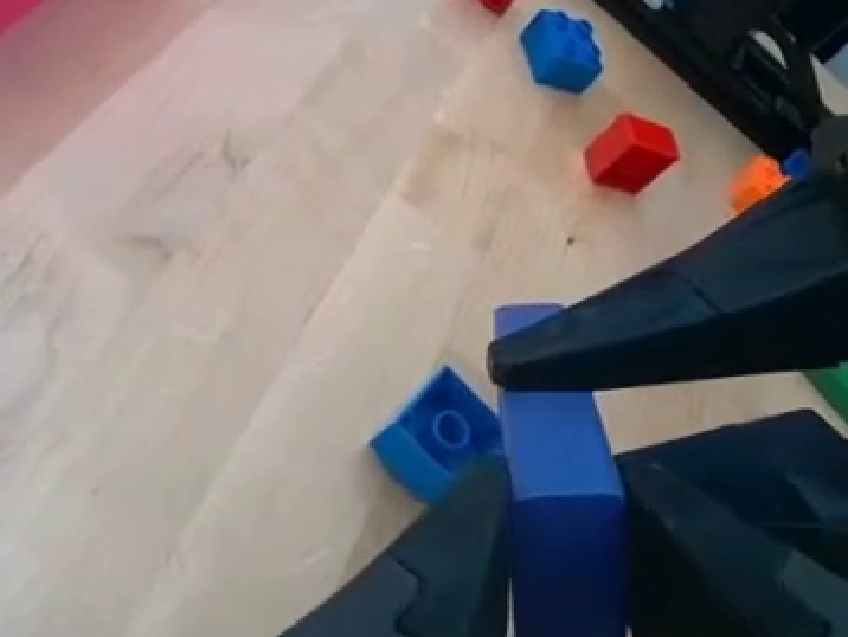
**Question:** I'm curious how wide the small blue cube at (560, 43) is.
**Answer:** about 42 mm

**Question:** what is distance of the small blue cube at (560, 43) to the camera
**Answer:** about 383 mm

